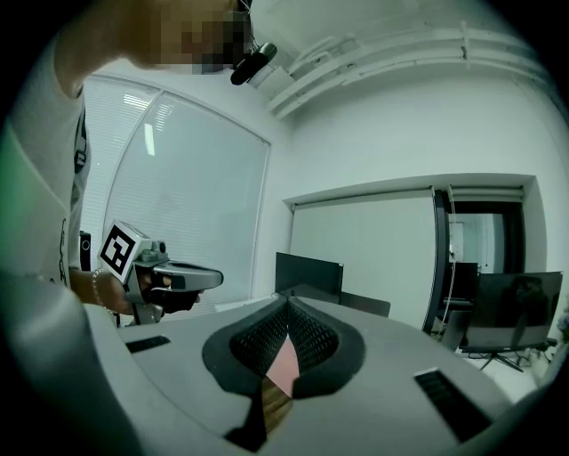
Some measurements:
Taking depth into account, the spot at 312,168 and the spot at 351,179 are 46.3 centimetres apart.
The spot at 180,242 lies at a distance from the spot at 362,116 of about 194.9 centimetres.
Out of the spot at 246,191 and the spot at 351,179, closest to the camera is the spot at 351,179.
With the spot at 366,131 set to zero depth, the spot at 312,168 sits at 37.2 centimetres.
Of the spot at 323,276 and the spot at 362,116, the more distant from the viewpoint is the spot at 362,116.
The direct distance between the spot at 246,191 and the spot at 366,131 works out to 125.2 centimetres.
